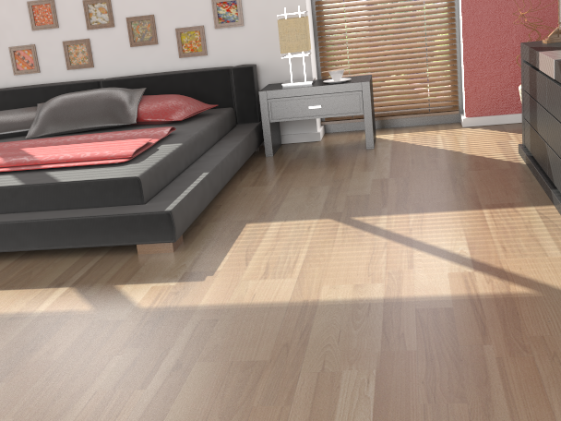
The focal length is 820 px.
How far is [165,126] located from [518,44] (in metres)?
2.38

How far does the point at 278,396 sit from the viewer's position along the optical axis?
210 cm

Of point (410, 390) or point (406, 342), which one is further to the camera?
point (406, 342)

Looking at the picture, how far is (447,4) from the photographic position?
5624mm

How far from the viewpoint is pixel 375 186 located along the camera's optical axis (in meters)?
4.22

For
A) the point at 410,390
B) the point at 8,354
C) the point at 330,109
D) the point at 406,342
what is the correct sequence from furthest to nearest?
the point at 330,109 → the point at 8,354 → the point at 406,342 → the point at 410,390

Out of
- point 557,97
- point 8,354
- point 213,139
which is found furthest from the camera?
point 213,139

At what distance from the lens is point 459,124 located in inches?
227

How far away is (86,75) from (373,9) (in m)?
2.06

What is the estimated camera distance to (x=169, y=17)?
5.62 m

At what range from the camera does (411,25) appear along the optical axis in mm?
5683

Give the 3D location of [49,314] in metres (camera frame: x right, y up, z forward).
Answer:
(-0.82, -0.37, 2.86)

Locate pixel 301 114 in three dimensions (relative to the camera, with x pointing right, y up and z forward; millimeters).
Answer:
(131, 611, 5229)

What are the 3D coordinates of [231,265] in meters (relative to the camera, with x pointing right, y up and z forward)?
(-0.19, -0.22, 3.20)

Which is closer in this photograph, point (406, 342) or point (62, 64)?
point (406, 342)

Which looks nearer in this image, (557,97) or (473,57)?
(557,97)

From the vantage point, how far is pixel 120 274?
3.23 metres

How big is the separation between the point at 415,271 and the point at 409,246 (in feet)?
0.97

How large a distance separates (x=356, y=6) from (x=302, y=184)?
1.81 metres

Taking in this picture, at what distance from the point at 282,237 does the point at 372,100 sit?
2.09 metres

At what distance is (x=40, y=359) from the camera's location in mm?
2481

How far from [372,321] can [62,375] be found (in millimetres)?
943

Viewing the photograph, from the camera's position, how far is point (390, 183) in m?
4.26
